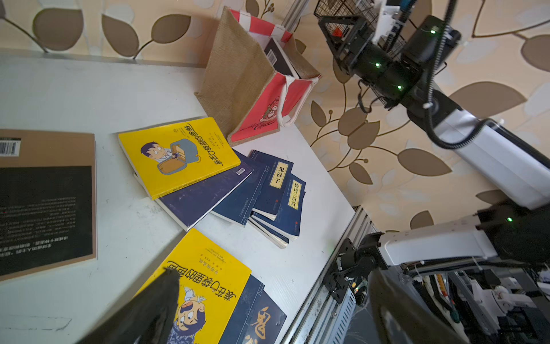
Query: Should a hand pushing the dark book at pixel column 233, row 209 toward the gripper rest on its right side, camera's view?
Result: No.
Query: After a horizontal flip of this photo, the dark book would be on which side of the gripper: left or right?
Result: Right.
